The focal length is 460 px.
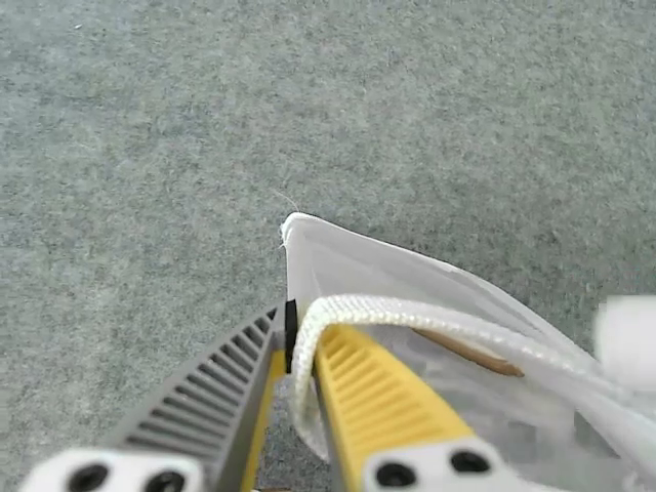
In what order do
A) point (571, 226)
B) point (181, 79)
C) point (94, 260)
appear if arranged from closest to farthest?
point (94, 260)
point (181, 79)
point (571, 226)

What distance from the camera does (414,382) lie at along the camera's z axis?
9.8 centimetres

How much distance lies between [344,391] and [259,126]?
0.803ft

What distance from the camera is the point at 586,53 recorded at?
378 mm

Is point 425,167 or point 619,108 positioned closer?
point 425,167

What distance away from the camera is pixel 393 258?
311mm

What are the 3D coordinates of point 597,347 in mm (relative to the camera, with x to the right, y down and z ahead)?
(199, 77, 332)

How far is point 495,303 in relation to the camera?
32.4 cm

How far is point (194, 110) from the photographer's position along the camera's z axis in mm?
307

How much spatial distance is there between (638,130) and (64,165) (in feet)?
1.39

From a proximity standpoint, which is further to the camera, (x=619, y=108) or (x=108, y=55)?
(x=619, y=108)

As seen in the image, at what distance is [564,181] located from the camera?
0.35 meters

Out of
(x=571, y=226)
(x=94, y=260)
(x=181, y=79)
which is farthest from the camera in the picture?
(x=571, y=226)

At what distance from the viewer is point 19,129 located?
0.28 meters

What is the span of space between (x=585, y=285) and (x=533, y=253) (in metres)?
0.05

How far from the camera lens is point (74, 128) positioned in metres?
0.29

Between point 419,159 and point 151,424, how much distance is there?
0.28 metres

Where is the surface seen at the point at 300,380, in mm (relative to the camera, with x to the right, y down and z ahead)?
(-4, 35, 115)

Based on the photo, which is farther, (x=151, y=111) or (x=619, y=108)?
(x=619, y=108)

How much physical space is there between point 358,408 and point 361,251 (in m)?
0.22

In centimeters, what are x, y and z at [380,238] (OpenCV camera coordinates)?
(4.4, -0.1, 31.4)

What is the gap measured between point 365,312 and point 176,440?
0.06 m

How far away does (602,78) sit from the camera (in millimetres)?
376
